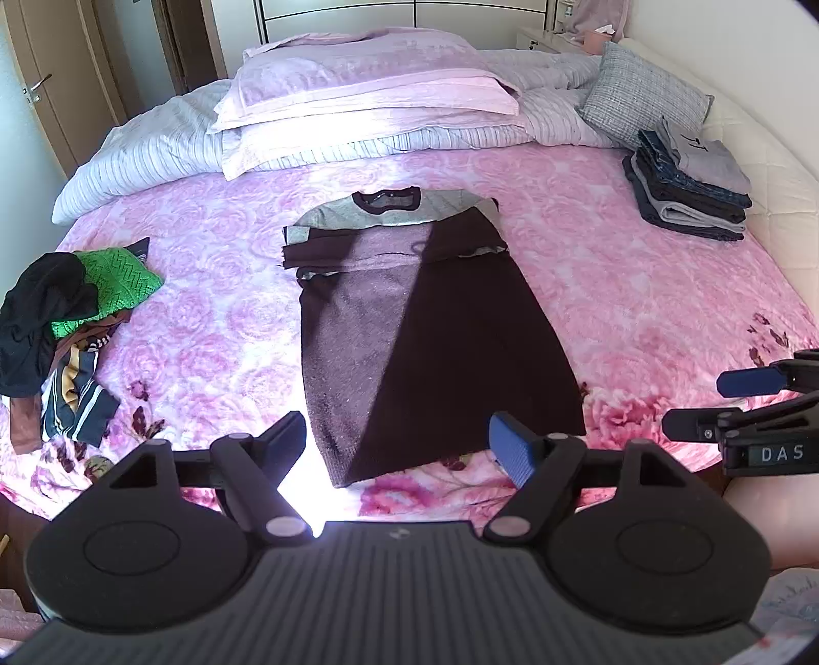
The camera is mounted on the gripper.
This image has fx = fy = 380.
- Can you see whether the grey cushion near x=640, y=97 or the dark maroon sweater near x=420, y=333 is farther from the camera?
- The farther one is the grey cushion.
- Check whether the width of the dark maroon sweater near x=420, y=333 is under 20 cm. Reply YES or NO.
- NO
